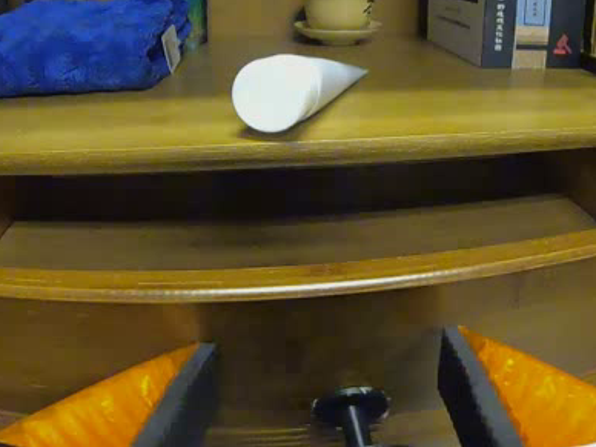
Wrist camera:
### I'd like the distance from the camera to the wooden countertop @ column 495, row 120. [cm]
It's 26.3 cm away.

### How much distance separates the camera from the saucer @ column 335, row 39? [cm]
46.8 cm, roughly.

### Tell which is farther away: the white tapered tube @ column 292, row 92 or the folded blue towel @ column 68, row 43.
The folded blue towel is further away.

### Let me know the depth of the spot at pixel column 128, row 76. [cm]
I'd estimate 31.4 cm.

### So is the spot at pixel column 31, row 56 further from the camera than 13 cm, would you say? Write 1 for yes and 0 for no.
1

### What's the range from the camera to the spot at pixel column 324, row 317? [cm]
It's about 14.4 cm away.

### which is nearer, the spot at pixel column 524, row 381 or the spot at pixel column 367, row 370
The spot at pixel column 524, row 381 is nearer.

